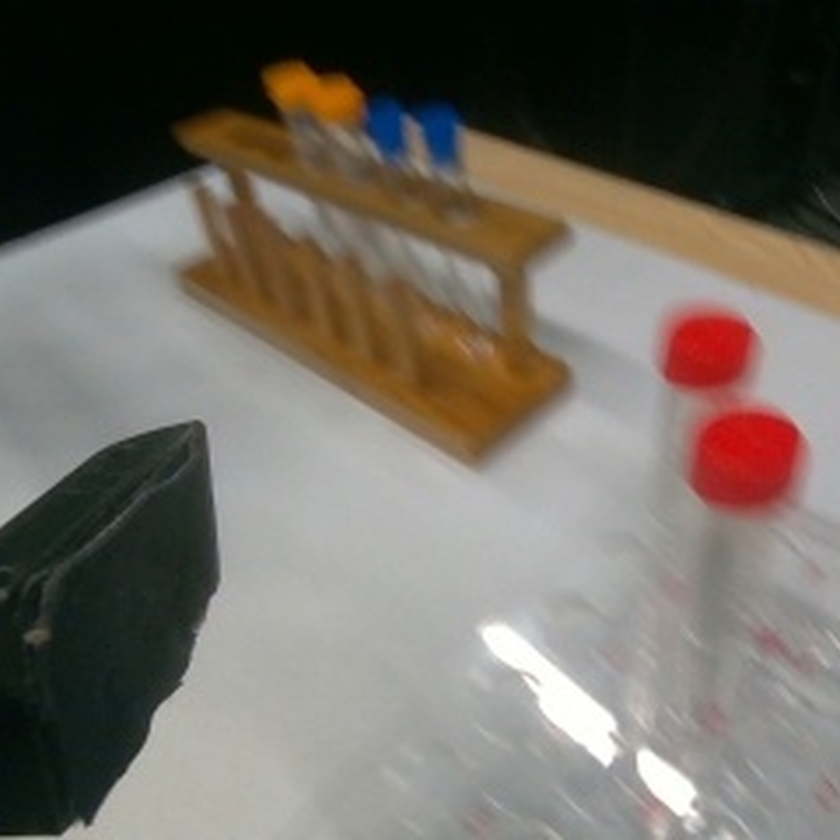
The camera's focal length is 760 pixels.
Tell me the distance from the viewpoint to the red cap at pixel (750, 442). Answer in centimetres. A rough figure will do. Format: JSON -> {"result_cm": 14}
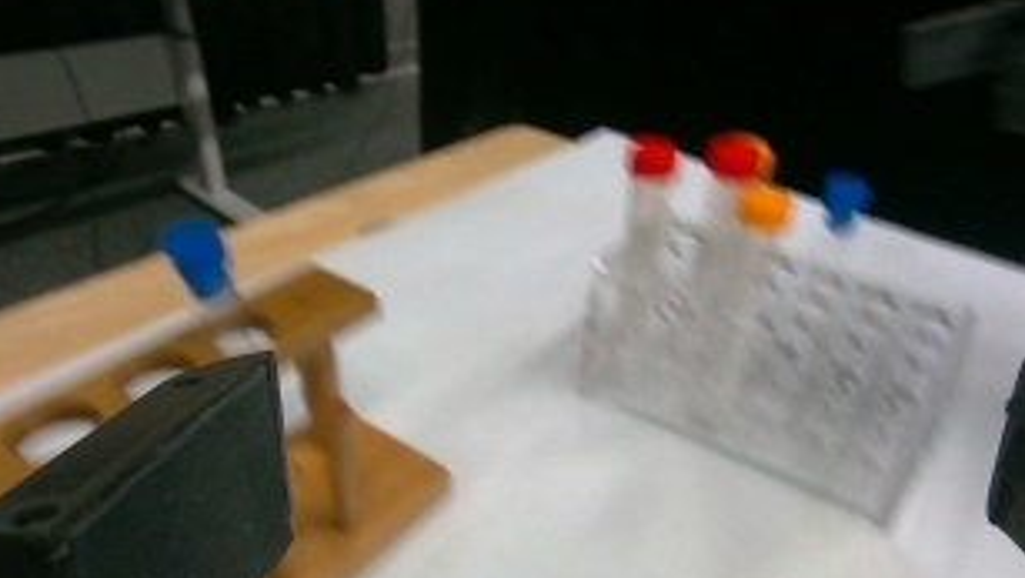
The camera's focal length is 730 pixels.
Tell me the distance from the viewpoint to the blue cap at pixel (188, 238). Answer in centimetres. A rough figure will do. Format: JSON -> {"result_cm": 21}
